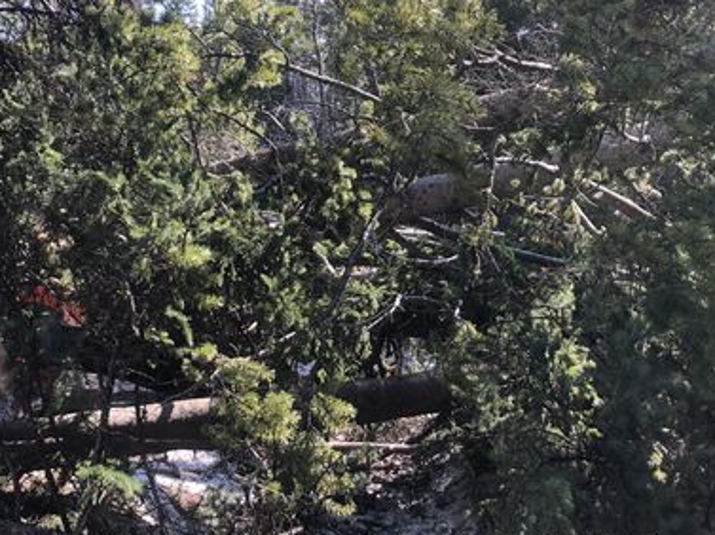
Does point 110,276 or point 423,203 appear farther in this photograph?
point 423,203

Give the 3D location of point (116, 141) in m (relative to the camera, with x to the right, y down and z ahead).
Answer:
(-1.18, -0.61, 4.82)

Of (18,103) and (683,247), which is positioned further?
(18,103)

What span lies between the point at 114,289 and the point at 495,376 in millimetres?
1914

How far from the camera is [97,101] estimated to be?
483 centimetres

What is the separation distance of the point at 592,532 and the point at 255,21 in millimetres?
3232

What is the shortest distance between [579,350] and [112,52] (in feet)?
8.94

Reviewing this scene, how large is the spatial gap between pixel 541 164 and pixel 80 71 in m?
2.37

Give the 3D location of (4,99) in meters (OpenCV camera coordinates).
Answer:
(-1.82, -0.86, 5.06)

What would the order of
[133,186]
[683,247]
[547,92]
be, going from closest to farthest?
[683,247]
[133,186]
[547,92]

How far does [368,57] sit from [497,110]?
1.37 meters

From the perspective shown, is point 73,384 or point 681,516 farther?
point 73,384

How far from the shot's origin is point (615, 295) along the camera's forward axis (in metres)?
4.01

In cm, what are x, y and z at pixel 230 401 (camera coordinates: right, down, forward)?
(-57, 60, 438)

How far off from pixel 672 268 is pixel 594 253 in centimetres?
62

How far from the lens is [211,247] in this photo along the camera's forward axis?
4934 mm

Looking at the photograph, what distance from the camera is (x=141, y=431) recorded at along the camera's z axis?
5.00 metres

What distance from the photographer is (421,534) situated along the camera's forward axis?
600cm

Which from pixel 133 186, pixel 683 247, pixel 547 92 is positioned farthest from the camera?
pixel 547 92

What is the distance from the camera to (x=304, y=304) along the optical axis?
502 centimetres

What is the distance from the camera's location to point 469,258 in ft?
18.3

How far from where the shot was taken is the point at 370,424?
599cm

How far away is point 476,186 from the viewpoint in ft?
16.9
